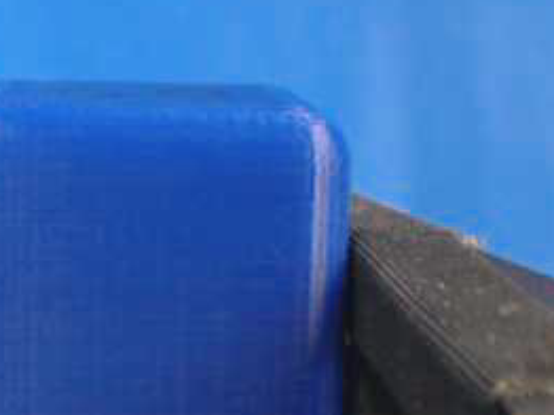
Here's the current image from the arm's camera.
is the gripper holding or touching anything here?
it's hard to tell, since no gripper can be clearly made out in this view.
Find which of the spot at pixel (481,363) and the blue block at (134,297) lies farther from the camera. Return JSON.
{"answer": "blue block at (134,297)"}
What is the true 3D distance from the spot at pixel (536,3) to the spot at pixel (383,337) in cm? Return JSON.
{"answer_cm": 27}
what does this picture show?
a close-up of a smooth dark blue object with a rounded corner, next to a dusty black angular piece, against a lighter blue background.
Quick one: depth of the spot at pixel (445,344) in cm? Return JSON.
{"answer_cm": 11}
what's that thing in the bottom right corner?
it's a black, angular bar-like piece with dusty specks on it.
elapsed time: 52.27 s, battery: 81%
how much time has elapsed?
52.27 s
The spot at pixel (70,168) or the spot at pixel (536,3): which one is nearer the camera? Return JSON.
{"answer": "spot at pixel (70,168)"}
